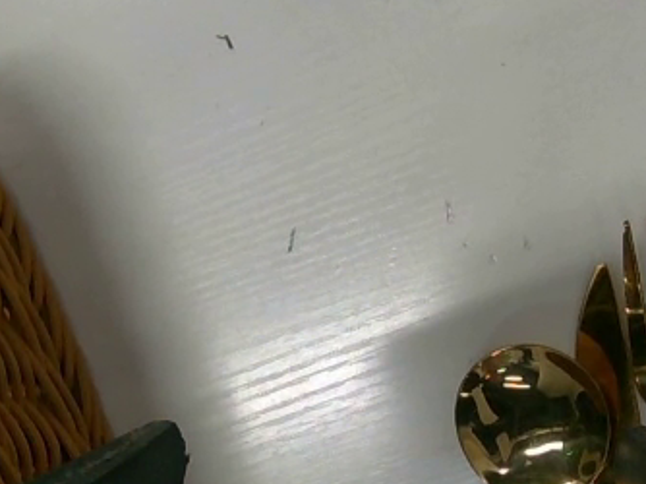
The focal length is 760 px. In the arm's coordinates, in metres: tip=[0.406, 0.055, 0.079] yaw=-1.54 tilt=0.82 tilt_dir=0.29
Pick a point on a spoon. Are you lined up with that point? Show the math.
Spoon: at (532, 434)
Spot straight below the gripper: (456, 402)
Offset right in the image ≈ 0.021 m
Offset up in the image ≈ -0.008 m
Image right, in the arm's axes = (cos(yaw), sin(yaw)) = (cos(-1.54), sin(-1.54)) = (0.031, -1.000)
Image up, in the arm's axes = (-sin(yaw), cos(yaw)) = (1.000, 0.031)
Move = offset right × image right + offset up × image up = 0.021 × (0.031, -1.000) + (-0.008) × (1.000, 0.031) = (-0.007, -0.021) m
Target = tip + move = (0.406, 0.055) + (-0.007, -0.021) = (0.399, 0.034) m
Length of the move = √((-0.007)² + (-0.021)²) = 0.022 m
Lined up (within 0.02 m)? 0.022 ≥ 0.02, so no
